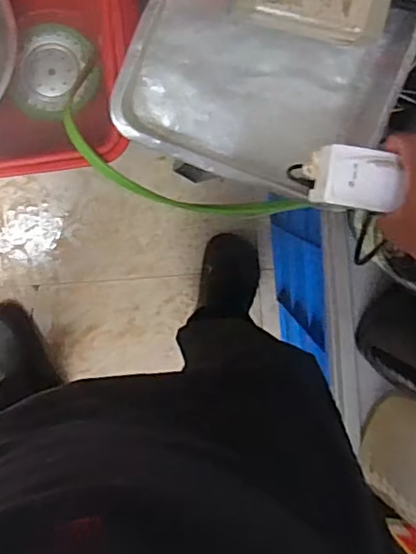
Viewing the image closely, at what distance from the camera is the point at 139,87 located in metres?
0.675

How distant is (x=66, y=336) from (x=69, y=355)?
0.123ft

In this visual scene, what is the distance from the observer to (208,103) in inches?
27.63

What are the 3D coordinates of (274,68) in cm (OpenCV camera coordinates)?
(8.7, -27.6, 71.6)

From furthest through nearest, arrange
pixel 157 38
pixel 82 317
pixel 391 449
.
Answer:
pixel 82 317
pixel 391 449
pixel 157 38

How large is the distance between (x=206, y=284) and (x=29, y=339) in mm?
375

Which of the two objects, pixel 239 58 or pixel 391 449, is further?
pixel 391 449

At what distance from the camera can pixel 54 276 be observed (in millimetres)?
1147

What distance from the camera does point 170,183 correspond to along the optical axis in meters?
1.117

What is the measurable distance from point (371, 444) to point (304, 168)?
0.452 metres

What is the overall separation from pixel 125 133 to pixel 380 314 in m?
0.435

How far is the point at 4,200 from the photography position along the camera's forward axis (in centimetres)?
109.0

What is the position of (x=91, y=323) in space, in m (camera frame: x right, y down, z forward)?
(-0.239, 0.090, 1.143)

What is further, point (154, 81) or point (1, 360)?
point (1, 360)

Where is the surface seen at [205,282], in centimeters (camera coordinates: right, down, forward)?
(-1.0, 0.6, 116.6)

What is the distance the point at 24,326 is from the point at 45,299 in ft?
0.221

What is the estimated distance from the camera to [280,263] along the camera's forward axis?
1161 mm

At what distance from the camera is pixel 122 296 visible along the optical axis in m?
1.163

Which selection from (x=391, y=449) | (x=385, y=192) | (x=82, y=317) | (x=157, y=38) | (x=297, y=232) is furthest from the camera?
(x=82, y=317)

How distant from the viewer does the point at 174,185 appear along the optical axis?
112.0cm

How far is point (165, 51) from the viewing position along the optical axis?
2.232 feet

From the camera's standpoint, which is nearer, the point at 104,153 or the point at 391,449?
the point at 104,153

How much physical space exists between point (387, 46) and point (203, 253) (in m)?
0.578
